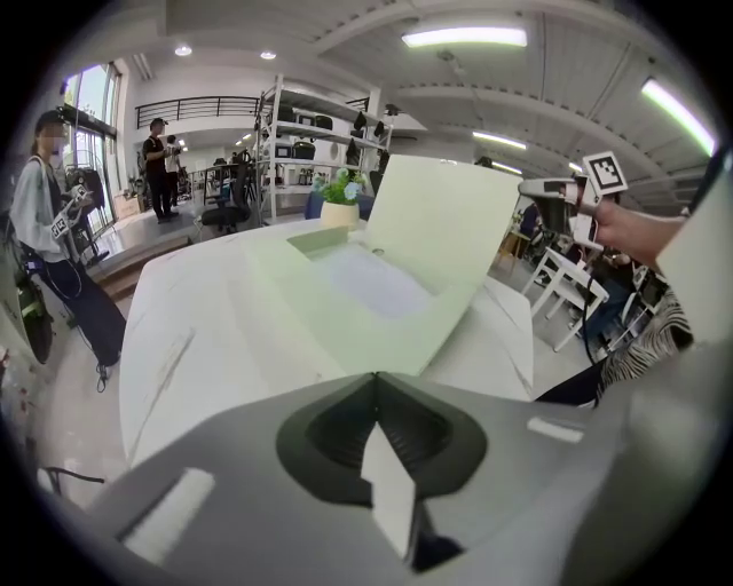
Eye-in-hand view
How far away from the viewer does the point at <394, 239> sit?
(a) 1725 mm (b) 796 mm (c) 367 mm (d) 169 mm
c
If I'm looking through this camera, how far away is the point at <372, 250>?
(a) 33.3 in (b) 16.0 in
b
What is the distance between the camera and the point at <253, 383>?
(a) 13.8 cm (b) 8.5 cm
a
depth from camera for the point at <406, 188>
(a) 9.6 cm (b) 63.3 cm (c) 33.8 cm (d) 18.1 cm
c
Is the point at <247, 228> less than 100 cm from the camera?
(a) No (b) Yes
a
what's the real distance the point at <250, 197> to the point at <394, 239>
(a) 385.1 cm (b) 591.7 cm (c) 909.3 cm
a
